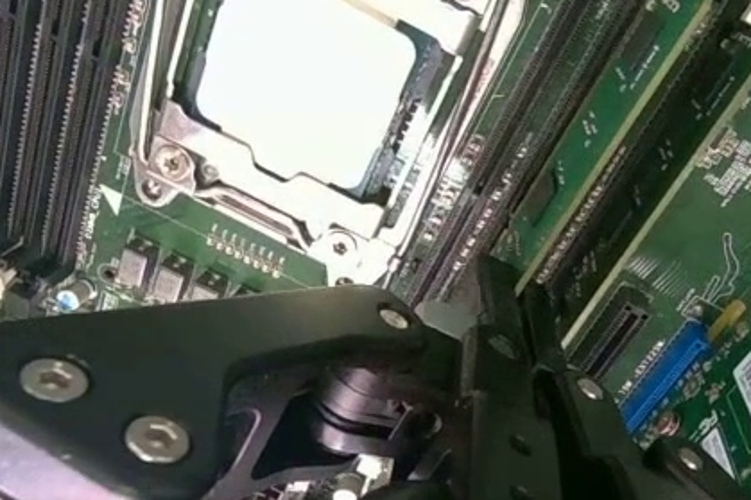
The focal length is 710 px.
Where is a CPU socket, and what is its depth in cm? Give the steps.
Pixel: (327, 47)
Opposite edges: (147, 55), (476, 104)
Size in pixels = √((476 - 147)² + (104 - 55)²) = 333 px
Actual size ≈ 7.8 cm
Depth = focal length × actual size / size in pixels = 710 × 7.8 / 333 = 16.6 cm
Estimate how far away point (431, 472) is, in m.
0.102
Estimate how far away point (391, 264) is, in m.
0.185
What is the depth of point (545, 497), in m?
0.087
